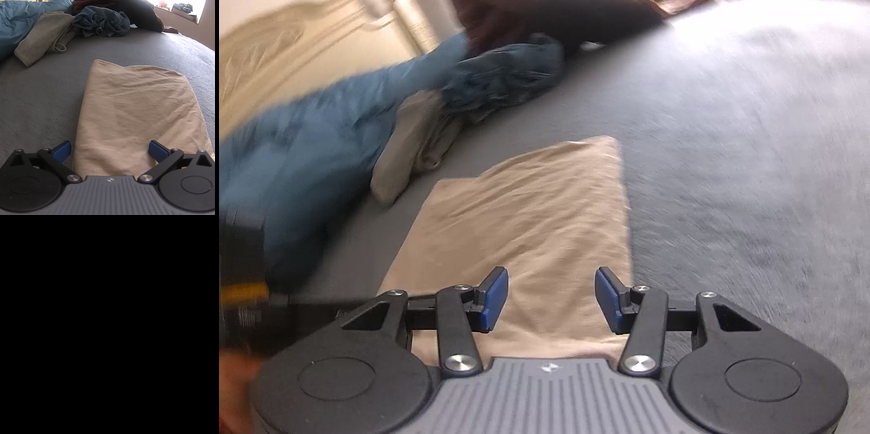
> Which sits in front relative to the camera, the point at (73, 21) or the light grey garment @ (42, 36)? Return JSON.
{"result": "light grey garment @ (42, 36)"}
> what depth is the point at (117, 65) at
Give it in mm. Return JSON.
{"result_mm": 242}
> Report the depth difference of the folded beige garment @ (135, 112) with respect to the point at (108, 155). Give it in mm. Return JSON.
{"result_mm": 46}
